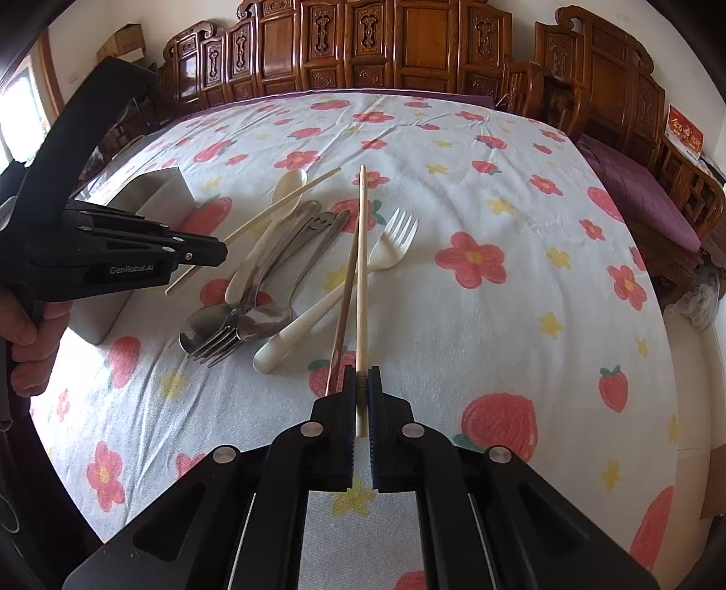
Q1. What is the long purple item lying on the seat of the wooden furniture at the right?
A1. It is a seat cushion.

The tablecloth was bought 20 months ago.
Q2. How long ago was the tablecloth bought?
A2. 20 months ago

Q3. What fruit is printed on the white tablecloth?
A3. Strawberries

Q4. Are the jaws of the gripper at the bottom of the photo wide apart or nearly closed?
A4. They are nearly closed.

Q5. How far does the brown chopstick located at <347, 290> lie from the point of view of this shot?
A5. around 18.1 centimetres

